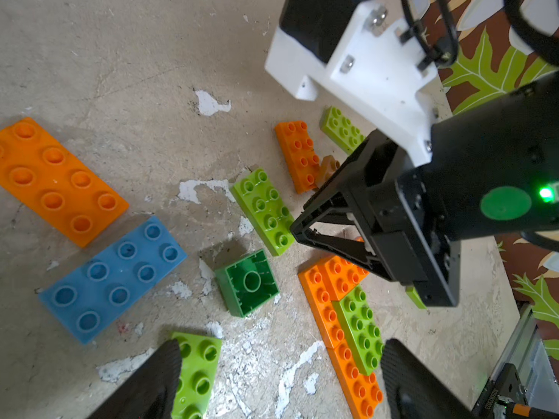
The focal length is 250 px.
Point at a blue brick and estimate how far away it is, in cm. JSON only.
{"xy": [90, 297], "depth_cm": 12.9}
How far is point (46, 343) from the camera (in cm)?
12.4
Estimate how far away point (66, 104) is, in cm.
15.1
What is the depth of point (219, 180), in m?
0.20
